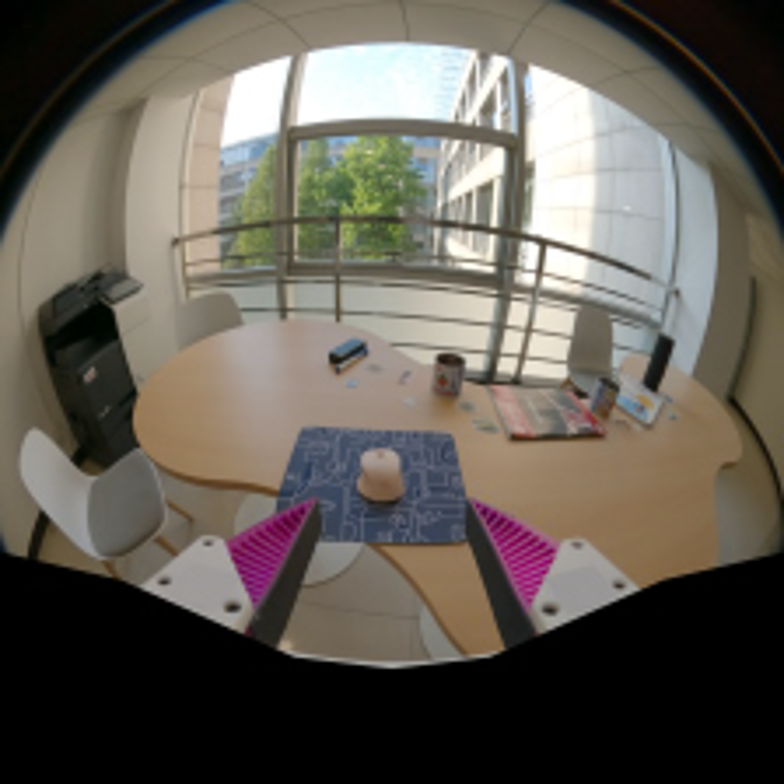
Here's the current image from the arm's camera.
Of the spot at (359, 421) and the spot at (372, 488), the spot at (372, 488) is higher.
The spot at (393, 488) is 27 mm above the work surface.
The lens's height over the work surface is 393 mm.
